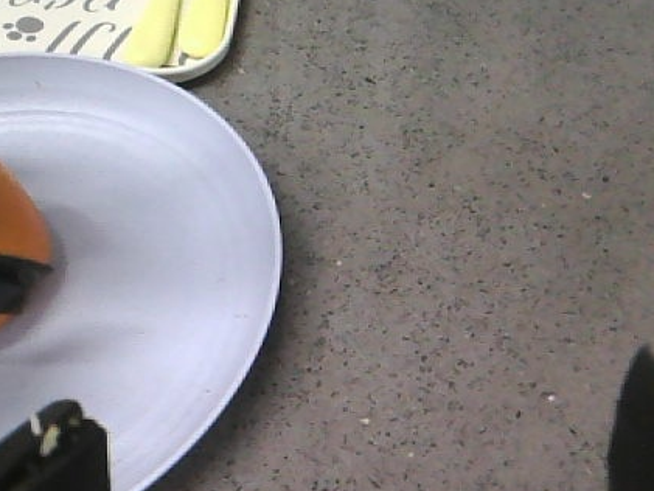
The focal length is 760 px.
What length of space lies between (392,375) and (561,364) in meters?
0.07

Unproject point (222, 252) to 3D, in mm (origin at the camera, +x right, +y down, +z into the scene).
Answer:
(-43, 3, 316)

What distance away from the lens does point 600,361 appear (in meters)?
0.30

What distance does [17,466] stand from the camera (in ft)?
0.30

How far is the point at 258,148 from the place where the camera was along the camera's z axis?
0.36 meters

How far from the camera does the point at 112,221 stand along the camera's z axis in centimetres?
33.7

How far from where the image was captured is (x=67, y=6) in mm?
413

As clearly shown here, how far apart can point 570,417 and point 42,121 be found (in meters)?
0.26

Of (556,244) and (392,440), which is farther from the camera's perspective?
(556,244)

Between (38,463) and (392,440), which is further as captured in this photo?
(392,440)

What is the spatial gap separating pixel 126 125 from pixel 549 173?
198 millimetres

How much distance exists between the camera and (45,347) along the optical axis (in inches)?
11.85

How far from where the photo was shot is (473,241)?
0.34 m

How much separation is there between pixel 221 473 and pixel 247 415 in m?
0.02

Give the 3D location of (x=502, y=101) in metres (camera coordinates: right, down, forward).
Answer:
(0.089, -0.073, 0.388)

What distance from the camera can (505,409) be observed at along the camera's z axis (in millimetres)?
291

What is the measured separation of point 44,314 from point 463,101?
0.730 ft

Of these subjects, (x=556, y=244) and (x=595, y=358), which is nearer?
(x=595, y=358)

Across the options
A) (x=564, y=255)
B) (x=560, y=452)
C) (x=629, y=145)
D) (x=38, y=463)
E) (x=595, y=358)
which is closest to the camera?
(x=38, y=463)

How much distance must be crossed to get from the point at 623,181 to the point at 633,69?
0.08 metres

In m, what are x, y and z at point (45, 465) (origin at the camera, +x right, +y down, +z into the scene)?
(-0.035, 0.027, 0.097)

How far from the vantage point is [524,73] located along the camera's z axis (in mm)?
401

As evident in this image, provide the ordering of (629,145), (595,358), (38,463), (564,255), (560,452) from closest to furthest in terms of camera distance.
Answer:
(38,463) → (560,452) → (595,358) → (564,255) → (629,145)
